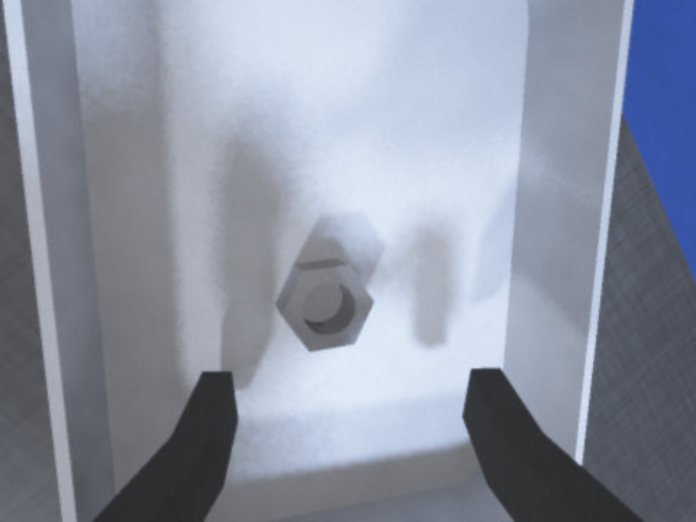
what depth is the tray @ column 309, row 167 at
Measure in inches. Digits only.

5.4

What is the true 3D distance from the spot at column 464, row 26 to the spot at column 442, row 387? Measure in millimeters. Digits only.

127

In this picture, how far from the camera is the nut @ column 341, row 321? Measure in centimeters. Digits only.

14.1

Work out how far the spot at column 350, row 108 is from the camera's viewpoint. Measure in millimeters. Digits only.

139

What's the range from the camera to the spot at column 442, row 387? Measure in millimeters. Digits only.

167

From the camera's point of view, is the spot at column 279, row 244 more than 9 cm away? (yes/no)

Yes

